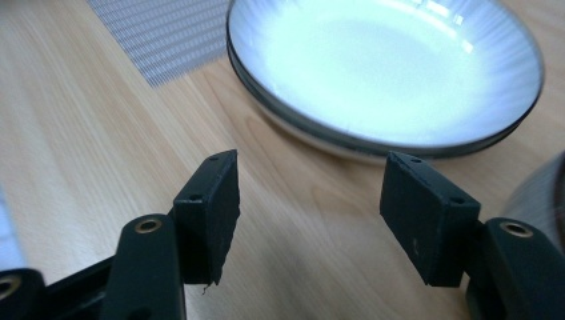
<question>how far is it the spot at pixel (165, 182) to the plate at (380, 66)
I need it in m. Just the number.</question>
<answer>0.154</answer>
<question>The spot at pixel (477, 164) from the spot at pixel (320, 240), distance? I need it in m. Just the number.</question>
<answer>0.106</answer>
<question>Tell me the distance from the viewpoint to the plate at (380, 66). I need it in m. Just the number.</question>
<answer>0.195</answer>
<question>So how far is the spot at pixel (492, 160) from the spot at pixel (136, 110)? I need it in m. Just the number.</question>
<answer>0.215</answer>
